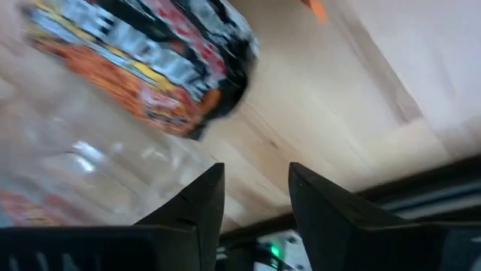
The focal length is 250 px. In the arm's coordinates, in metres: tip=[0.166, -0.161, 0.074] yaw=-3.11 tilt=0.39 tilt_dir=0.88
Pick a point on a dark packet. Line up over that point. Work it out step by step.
Dark packet: pixel (150, 61)
Where the gripper would land: (285, 93)
Gap right in the picture ≈ -0.073 m
Gap up in the picture ≈ 0.031 m
Picture right, in the arm's axes = (cos(yaw), sin(yaw)) = (cos(-3.11), sin(-3.11)) = (-1.000, -0.032)
Picture up, in the arm's axes = (-sin(yaw), cos(yaw)) = (0.032, -1.000)
Move = gap right · picture right + gap up · picture up = -0.073 · (-1.000, -0.032) + 0.031 · (0.032, -1.000) = (0.074, -0.029) m
Goal = tip + move = (0.166, -0.161) + (0.074, -0.029) = (0.240, -0.190) m
Distance to move = √(0.074² + (-0.029)²) = 0.079 m
Lined up to begin with (within 0.02 m)? 0.079 ≥ 0.02, so no
